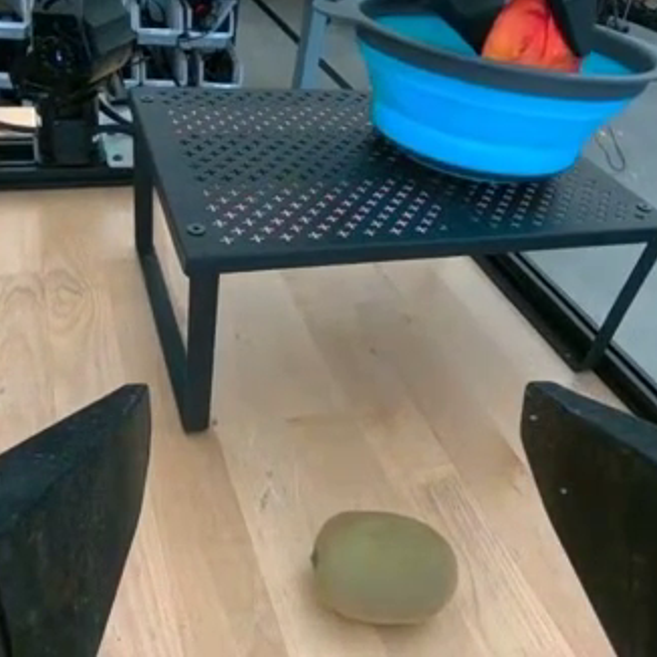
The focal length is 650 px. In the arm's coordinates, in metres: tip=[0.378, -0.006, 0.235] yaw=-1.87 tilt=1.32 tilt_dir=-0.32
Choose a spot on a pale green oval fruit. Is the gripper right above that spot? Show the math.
Pale green oval fruit: pixel (381, 557)
Going straight down, the gripper lands: below the image
Offset right in the image ≈ 0.060 m
Offset up in the image ≈ 0.102 m
Image right, in the arm's axes = (cos(yaw), sin(yaw)) = (cos(-1.87), sin(-1.87)) = (-0.295, -0.956)
Image up, in the arm's axes = (-sin(yaw), cos(yaw)) = (0.956, -0.295)
Move = offset right * image right + offset up * image up = 0.060 * (-0.295, -0.956) + 0.102 * (0.956, -0.295) = (0.080, -0.087) m
Goal = tip + move = (0.378, -0.006) + (0.080, -0.087) = (0.458, -0.093) m
Distance to move = sqrt(0.080^2 + (-0.087)^2) = 0.118 m
Lined up (within 0.02 m)? 0.118 >= 0.02, so no
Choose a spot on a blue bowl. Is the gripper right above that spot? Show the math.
Blue bowl: pixel (494, 119)
Going straight down, the gripper lands: below the image
Offset right in the image ≈ 0.118 m
Offset up in the image ≈ 0.277 m
Image right, in the arm's axes = (cos(yaw), sin(yaw)) = (cos(-1.87), sin(-1.87)) = (-0.295, -0.956)
Image up, in the arm's axes = (-sin(yaw), cos(yaw)) = (0.956, -0.295)
Move = offset right * image right + offset up * image up = 0.118 * (-0.295, -0.956) + 0.277 * (0.956, -0.295) = (0.230, -0.195) m
Goal = tip + move = (0.378, -0.006) + (0.230, -0.195) = (0.608, -0.201) m
Distance to move = sqrt(0.230^2 + (-0.195)^2) = 0.302 m
Lined up (within 0.02 m)? 0.302 >= 0.02, so no
